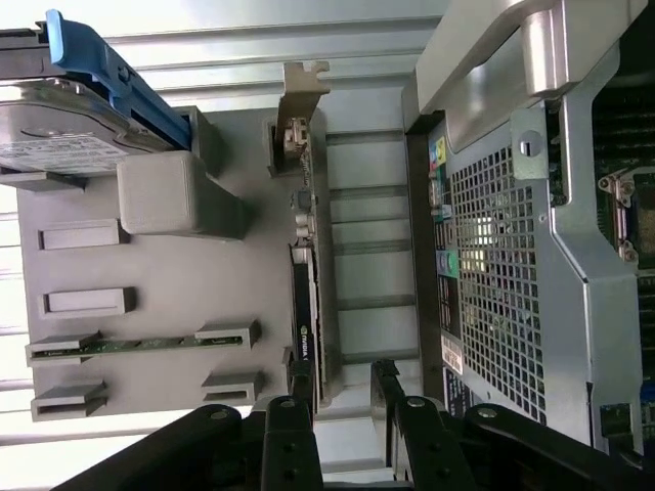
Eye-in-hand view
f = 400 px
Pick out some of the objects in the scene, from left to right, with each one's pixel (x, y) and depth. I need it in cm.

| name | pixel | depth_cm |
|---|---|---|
| gray plastic block | [33, 181] | 25.0 |
| hard drive | [71, 105] | 14.9 |
| gray plastic block | [81, 398] | 25.7 |
| gray plastic block | [97, 303] | 27.0 |
| gray plastic block | [97, 232] | 26.8 |
| gray plastic block | [170, 192] | 14.1 |
| gray plastic block | [207, 143] | 25.7 |
| gray plastic block | [237, 389] | 26.2 |
| gray plastic block | [250, 331] | 26.4 |

